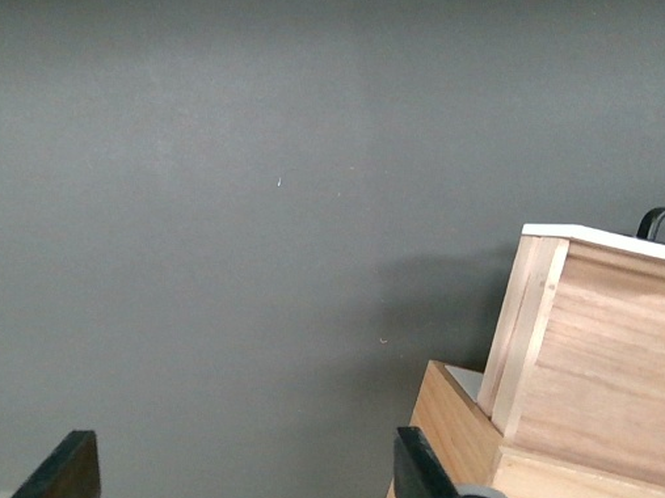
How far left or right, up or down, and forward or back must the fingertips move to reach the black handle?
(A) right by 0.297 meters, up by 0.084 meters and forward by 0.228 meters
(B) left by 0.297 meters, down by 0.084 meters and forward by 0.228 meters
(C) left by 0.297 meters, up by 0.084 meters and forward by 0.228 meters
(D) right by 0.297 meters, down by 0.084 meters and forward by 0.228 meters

A

